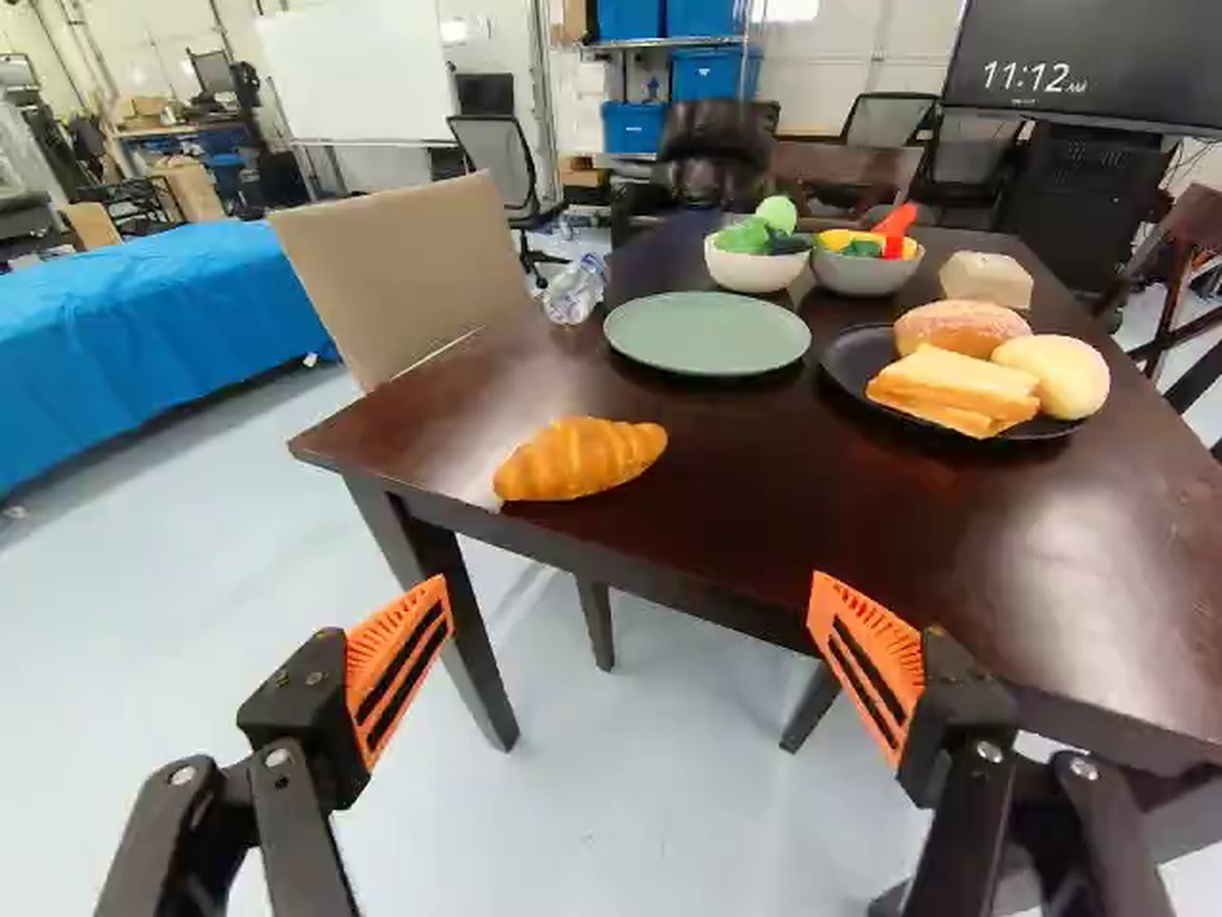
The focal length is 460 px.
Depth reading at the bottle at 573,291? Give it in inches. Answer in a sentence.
Measured from the camera, the bottle at 573,291 is 23.4 inches away.
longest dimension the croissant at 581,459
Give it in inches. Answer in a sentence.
Physically, the croissant at 581,459 is about 4.7 inches in length.
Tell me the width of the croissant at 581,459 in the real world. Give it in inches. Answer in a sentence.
The true width of the croissant at 581,459 is 2.5 inches.
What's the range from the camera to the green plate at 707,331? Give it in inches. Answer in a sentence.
The green plate at 707,331 appears at a camera distance of 23.6 inches.
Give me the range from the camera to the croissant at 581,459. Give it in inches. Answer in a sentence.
The croissant at 581,459 sits 13.3 inches from the camera.
